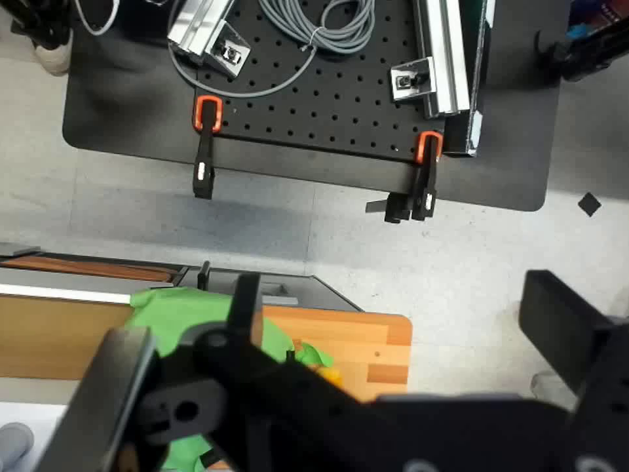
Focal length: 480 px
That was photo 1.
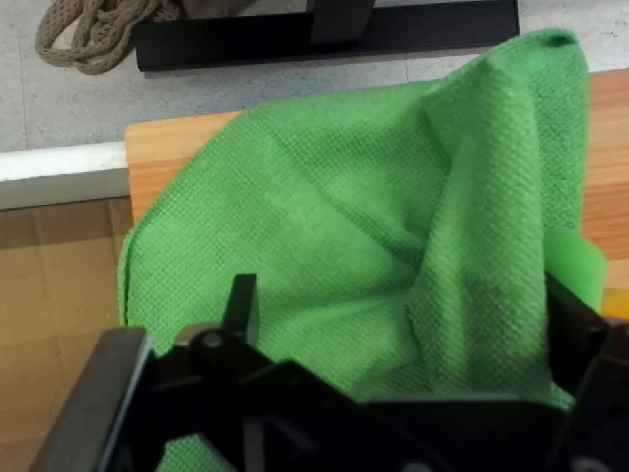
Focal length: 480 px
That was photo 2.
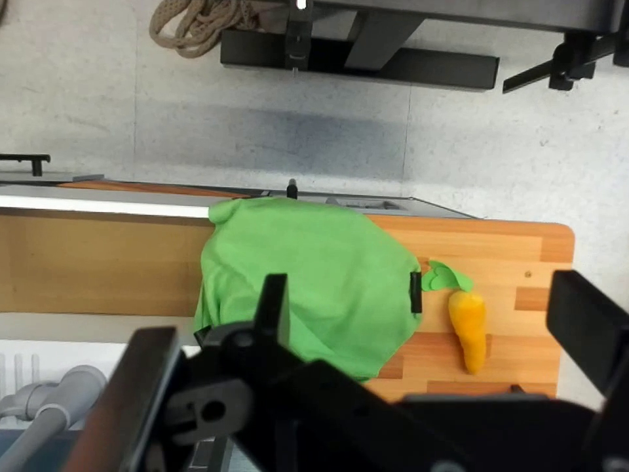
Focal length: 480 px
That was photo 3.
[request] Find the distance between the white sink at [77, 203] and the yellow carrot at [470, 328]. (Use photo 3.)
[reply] ~469 millimetres
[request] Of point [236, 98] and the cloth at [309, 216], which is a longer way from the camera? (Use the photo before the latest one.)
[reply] Probably point [236, 98].
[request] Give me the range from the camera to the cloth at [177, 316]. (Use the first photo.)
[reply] 700 millimetres.
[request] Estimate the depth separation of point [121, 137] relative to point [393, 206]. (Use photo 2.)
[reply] by 569 millimetres
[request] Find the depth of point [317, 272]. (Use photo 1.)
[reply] Point [317, 272] sits about 1294 millimetres away.
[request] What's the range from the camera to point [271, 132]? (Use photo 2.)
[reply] Approximately 192 millimetres.
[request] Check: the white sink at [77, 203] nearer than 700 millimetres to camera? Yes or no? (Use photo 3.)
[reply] yes
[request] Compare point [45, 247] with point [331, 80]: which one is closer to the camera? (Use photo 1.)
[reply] Should be point [331, 80].
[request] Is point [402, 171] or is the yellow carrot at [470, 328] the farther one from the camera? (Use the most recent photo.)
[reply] I think point [402, 171].
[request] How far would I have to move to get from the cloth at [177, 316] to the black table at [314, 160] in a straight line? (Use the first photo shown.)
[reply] Estimated: 311 millimetres.
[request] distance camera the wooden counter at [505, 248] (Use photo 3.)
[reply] The camera is 560 millimetres from the wooden counter at [505, 248].
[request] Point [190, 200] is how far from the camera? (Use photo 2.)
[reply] The camera is 189 millimetres from point [190, 200].
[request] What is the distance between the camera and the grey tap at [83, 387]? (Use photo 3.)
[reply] Maybe 558 millimetres.
